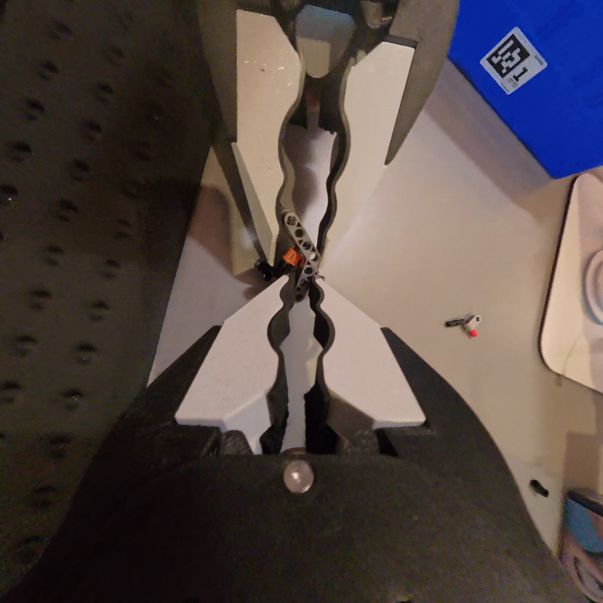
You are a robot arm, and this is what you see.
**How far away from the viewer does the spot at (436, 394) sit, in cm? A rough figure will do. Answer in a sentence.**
From the lens, the spot at (436, 394) is about 7 centimetres away.

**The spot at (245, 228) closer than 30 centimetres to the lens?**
Yep.

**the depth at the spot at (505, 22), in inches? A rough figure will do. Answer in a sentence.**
The distance from the camera to the spot at (505, 22) is 8 inches.

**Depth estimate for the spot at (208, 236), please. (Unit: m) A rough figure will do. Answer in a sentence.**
The camera sees the spot at (208, 236) at a depth of 0.16 metres.

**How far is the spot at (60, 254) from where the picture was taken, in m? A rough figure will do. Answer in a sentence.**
The camera sees the spot at (60, 254) at a depth of 0.12 metres.

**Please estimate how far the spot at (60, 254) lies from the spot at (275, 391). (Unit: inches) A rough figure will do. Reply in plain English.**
Straight-line distance, the spot at (60, 254) to the spot at (275, 391): 5 inches.

